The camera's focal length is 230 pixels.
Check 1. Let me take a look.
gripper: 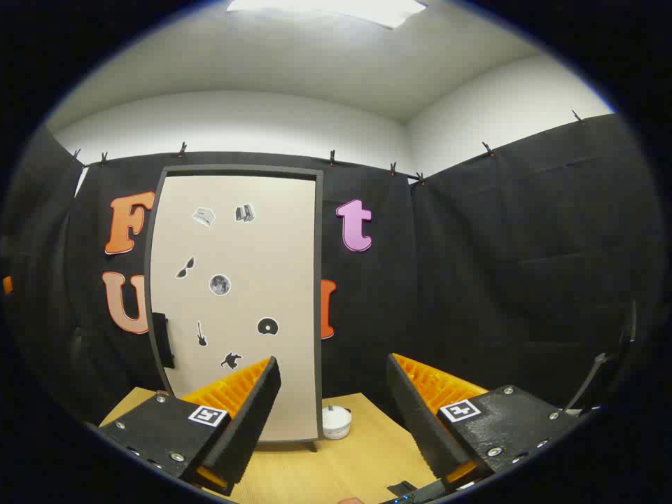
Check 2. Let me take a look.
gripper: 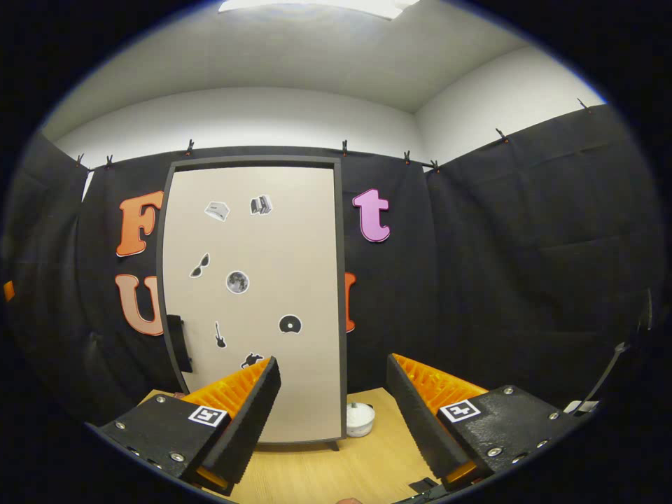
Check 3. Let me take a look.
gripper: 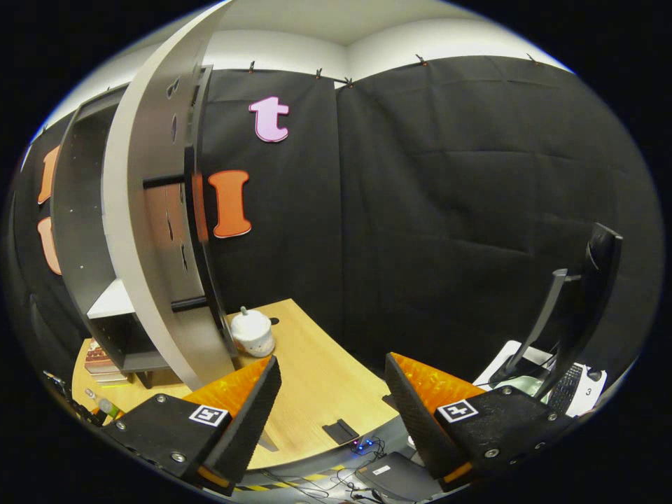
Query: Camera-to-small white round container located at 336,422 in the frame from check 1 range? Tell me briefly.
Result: It's roughly 59.6 centimetres from the lens.
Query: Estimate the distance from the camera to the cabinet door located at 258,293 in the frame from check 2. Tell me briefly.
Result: Maybe 42.6 centimetres.
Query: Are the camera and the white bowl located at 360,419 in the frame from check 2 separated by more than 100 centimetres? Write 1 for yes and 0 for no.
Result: 0
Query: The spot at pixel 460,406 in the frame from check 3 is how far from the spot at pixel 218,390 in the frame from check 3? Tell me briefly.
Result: Best guess: 10.8 centimetres.
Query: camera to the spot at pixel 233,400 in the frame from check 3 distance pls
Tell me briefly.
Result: About 7.2 centimetres.
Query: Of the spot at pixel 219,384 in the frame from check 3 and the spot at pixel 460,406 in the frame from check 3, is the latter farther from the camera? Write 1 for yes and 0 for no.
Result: 0
